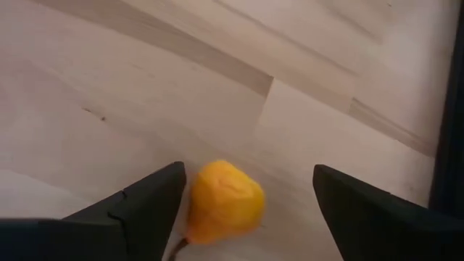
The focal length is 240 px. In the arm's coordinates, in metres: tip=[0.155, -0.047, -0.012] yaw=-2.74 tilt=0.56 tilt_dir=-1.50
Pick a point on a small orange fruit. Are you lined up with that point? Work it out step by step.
Small orange fruit: at (220, 199)
Where the gripper would land: (248, 171)
Offset right in the image ≈ -0.018 m
Offset up in the image ≈ -0.010 m
Image right, in the arm's axes = (cos(yaw), sin(yaw)) = (cos(-2.74), sin(-2.74)) = (-0.920, -0.391)
Image up, in the arm's axes = (-sin(yaw), cos(yaw)) = (0.391, -0.920)
Move = offset right × image right + offset up × image up = -0.018 × (-0.920, -0.391) + (-0.010) × (0.391, -0.920) = (0.013, 0.016) m
Target = tip + move = (0.155, -0.047) + (0.013, 0.016) = (0.168, -0.031) m
Distance to move = √(0.013² + 0.016²) = 0.021 m
Lined up (within 0.02 m)? 0.021 ≥ 0.02, so no
